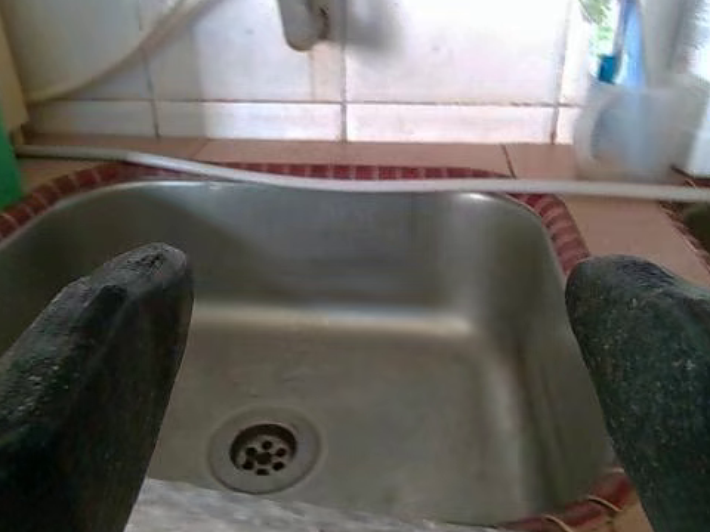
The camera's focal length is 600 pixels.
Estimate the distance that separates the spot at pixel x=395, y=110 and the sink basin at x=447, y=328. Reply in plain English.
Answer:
The actual distance between the spot at pixel x=395, y=110 and the sink basin at x=447, y=328 is close to 205 millimeters.
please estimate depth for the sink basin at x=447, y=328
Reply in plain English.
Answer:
The distance between the lens and the sink basin at x=447, y=328 is 532 millimeters.
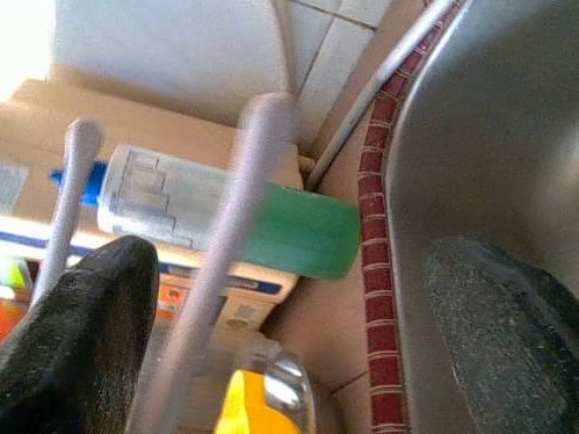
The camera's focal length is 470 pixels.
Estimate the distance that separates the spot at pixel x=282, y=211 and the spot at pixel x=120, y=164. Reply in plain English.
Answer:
The actual distance between the spot at pixel x=282, y=211 and the spot at pixel x=120, y=164 is close to 106 millimeters.
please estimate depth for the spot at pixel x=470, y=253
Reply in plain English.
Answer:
The distance between the lens and the spot at pixel x=470, y=253 is 90 millimeters.
